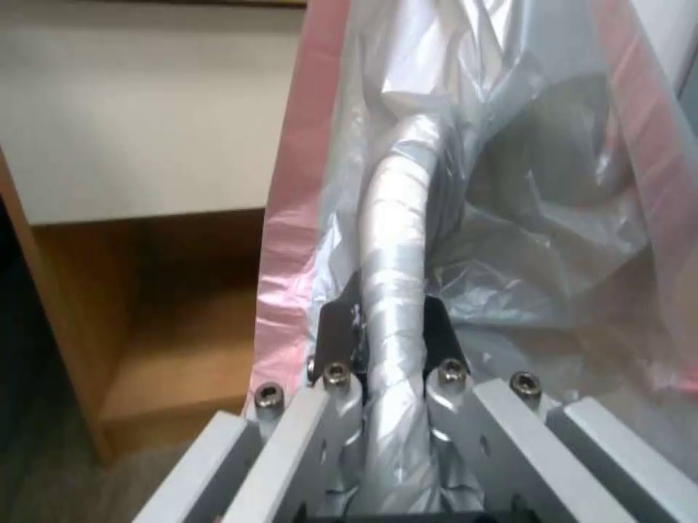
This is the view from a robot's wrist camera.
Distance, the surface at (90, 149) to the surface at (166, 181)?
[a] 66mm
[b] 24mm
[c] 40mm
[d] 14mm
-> [a] 66mm
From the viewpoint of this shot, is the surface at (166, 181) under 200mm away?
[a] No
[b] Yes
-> [a] No
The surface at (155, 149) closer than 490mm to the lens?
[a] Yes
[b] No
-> [a] Yes
